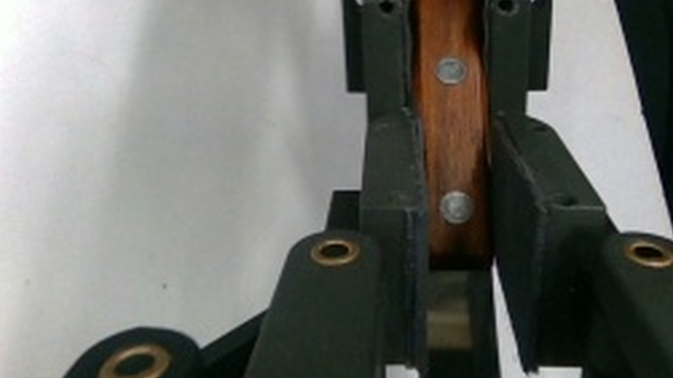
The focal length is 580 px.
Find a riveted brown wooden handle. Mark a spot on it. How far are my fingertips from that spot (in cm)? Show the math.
Where the fingertips would meet: at (454, 161), depth ≈ 11.4 cm
Riveted brown wooden handle: at (449, 116), depth ≈ 9.7 cm
Forward = object depth - fingertip depth = 9.7 - 11.4 = -1.7 cm
Right of the fingertips ≈ -0.2 cm
Down from the fingertips ≈ -0.9 cm
Straight-line distance = √(forward² + right² + down²) = √((-1.7)² + (-0.2)² + (-0.9)²) = 1.9 cm
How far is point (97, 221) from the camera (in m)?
0.148
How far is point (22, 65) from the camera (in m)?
0.166
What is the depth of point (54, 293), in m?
0.140
